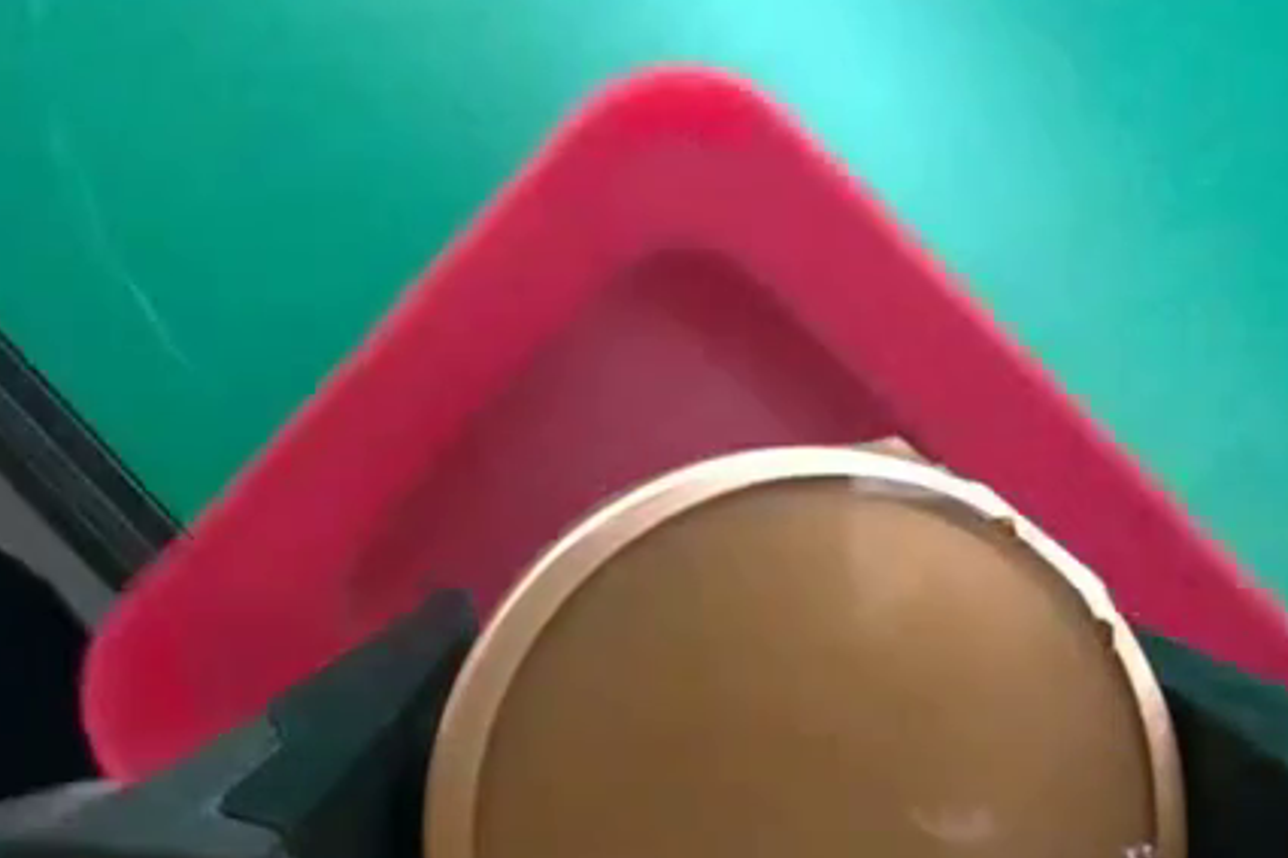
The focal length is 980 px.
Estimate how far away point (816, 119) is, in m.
0.200
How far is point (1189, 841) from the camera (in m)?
0.077
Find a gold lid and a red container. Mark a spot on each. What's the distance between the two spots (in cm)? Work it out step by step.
Gold lid: at (804, 713), depth ≈ 7.6 cm
Red container: at (686, 304), depth ≈ 18.6 cm
Offset in the image plane ≈ 5.0 cm
Depth offset = 18.6 − 7.6 = 11.0 cm
Total distance = √(offset in the image plane² + depth offset²) = √(5.0² + 11.0²) = 12.1 cm
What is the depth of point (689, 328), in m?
0.186
